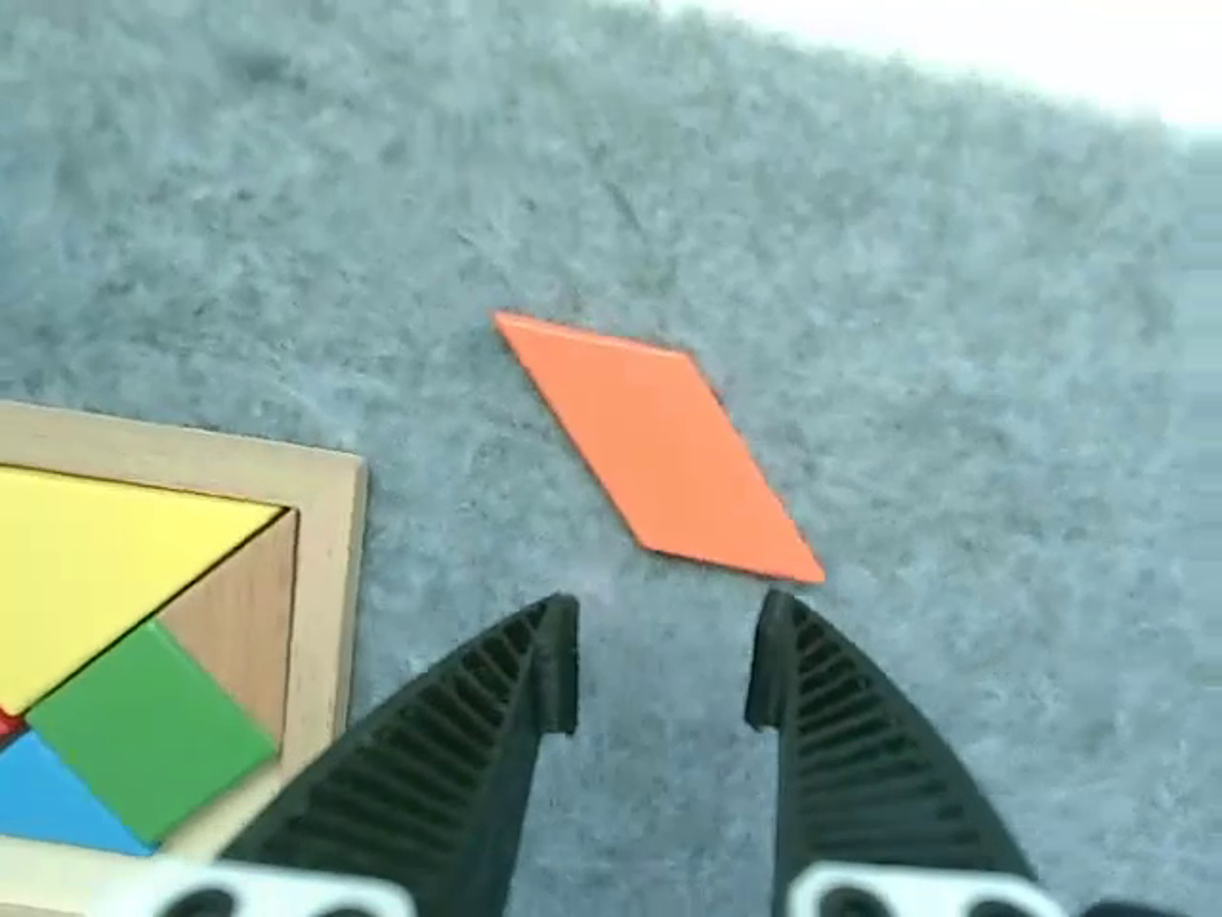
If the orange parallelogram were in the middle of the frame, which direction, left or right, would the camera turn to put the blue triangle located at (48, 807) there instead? Left.
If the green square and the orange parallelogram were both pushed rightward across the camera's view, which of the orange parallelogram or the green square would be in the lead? The orange parallelogram.
